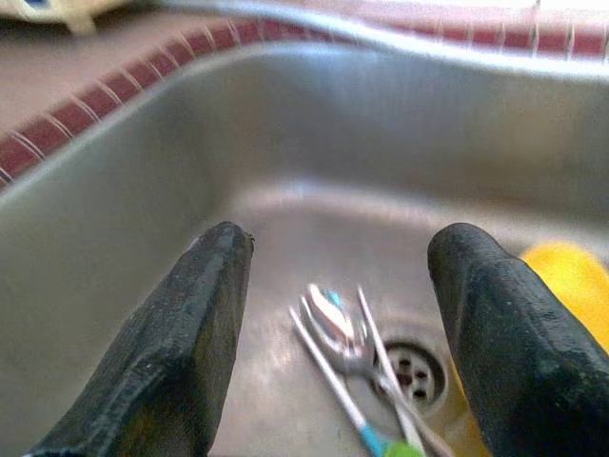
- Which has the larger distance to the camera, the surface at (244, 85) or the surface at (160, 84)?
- The surface at (244, 85)
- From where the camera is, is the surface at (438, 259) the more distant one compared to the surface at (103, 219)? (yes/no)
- No
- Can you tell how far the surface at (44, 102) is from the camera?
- 21.9 cm
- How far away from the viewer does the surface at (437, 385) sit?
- 24.8 cm
